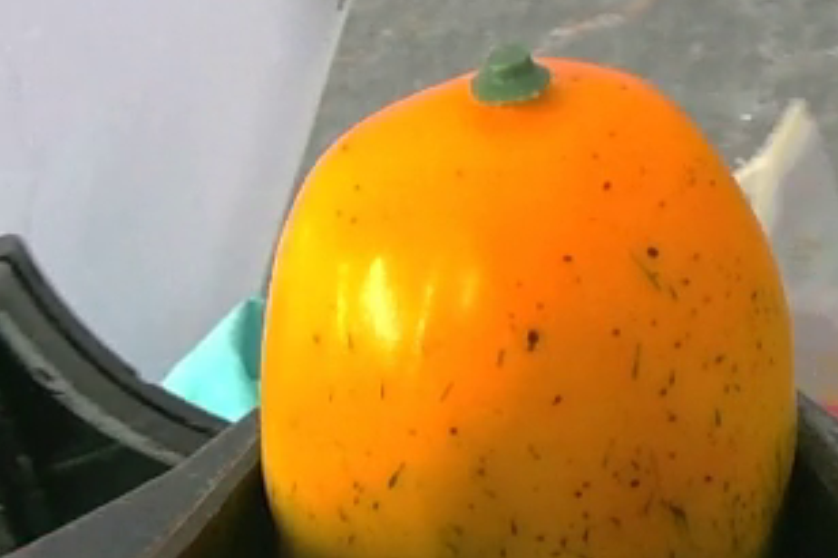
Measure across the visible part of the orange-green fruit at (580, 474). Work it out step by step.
True size ≈ 5.2 cm
Edges: (267, 474), (787, 474)
Apparent size = 787 - 267 = 520 px
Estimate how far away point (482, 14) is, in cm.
71.9
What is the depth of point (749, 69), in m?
0.551
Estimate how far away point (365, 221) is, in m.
0.095
